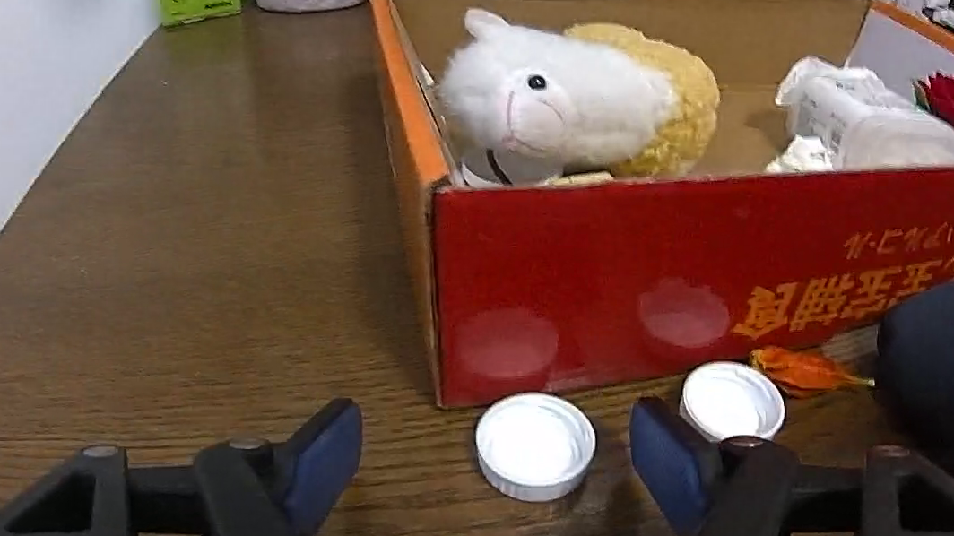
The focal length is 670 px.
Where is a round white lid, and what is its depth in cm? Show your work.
Pixel: (534, 440)
Opposite edges: (475, 430), (589, 463)
Span in the image = sqrt((589 - 475)^2 + (463 - 430)^2) = 119 px
Real span: about 3.0 cm
Depth = focal length * real span / span in the image = 670 * 3.0 / 119 = 16.9 cm
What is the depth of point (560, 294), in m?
0.16
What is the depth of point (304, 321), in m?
0.22
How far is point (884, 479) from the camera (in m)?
0.08
